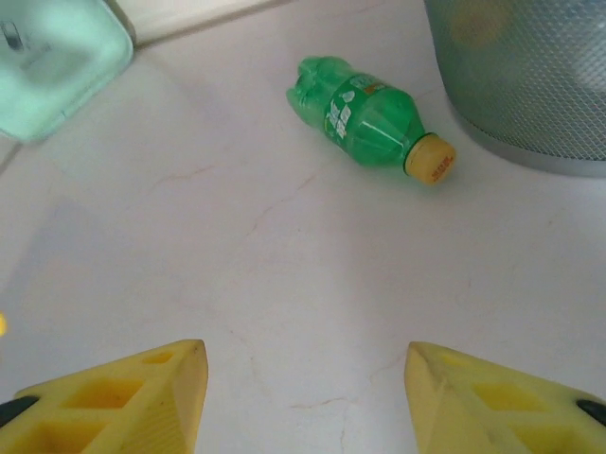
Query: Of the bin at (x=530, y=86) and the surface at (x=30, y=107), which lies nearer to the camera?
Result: The bin at (x=530, y=86).
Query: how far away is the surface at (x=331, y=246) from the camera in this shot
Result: Roughly 28.2 cm.
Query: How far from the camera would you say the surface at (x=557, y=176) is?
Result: Roughly 23.8 cm.
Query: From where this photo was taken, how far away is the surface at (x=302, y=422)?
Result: Roughly 22.7 cm.
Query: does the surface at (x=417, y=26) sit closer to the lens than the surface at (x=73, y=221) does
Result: Yes.
